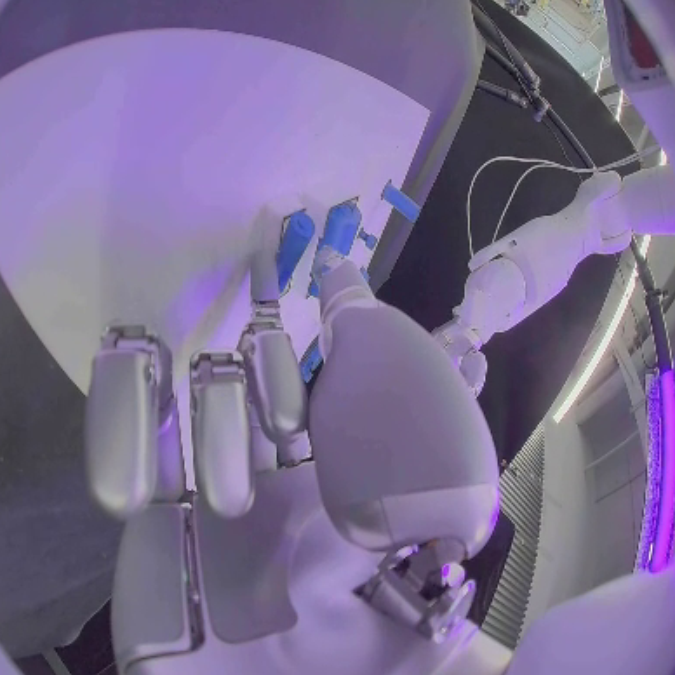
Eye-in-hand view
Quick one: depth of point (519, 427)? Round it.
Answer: 97 centimetres
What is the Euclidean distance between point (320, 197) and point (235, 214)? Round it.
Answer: 7 centimetres
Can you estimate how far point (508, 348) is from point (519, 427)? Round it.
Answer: 37 centimetres
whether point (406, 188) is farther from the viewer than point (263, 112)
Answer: Yes
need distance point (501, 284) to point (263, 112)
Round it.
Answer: 36 centimetres
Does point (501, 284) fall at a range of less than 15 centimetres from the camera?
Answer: No
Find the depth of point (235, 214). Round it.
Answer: 9 centimetres
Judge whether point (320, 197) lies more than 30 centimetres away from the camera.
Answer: No
